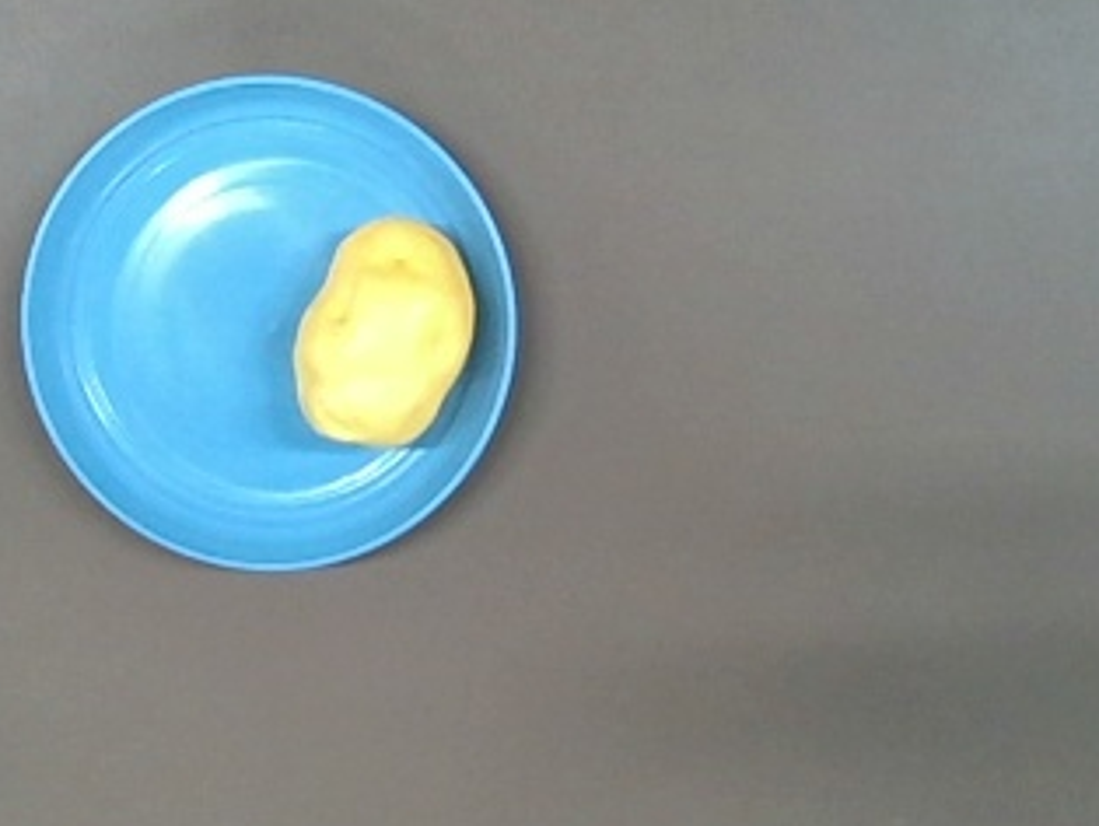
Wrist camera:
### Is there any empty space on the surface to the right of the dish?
Yes, the surface there is empty.

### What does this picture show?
A lumpy yellow object that looks like a potato sits on a round blue plate on a plain grayish-brown surface.

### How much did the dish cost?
Can't tell from the photo.

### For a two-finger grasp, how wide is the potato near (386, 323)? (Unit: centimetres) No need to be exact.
In reality, the potato near (386, 323) is 6 cm wide.

